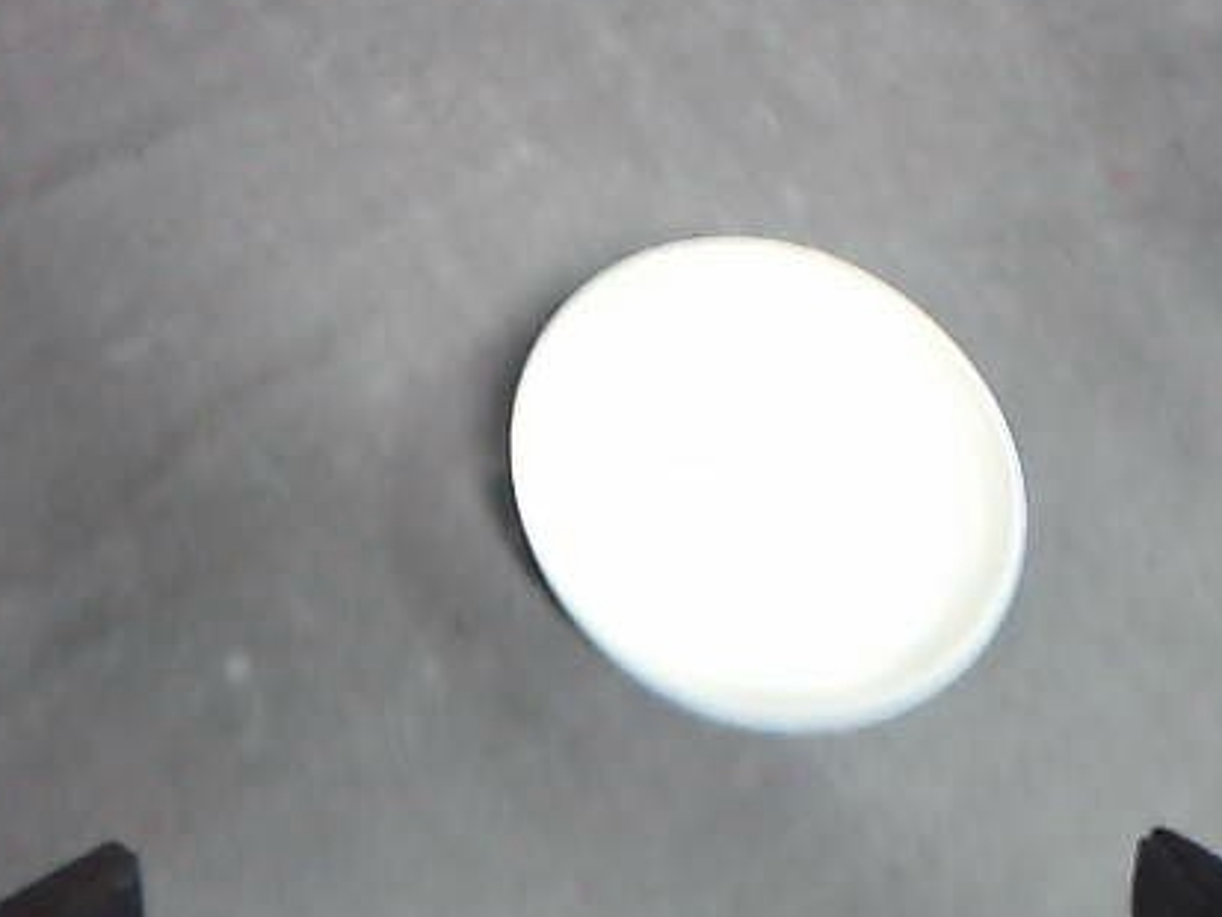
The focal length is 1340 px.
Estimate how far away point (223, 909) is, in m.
0.453
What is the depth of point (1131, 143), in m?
0.631
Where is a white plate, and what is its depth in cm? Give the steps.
Pixel: (770, 474)
Edge pixels: (576, 293), (957, 674)
Apparent size = sqrt((957 - 576)**2 + (674 - 293)**2) = 539 px
True size ~ 20.2 cm
Distance = focal length * true size / apparent size = 1340 * 20.2 / 539 = 50.2 cm
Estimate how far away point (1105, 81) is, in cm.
64.1
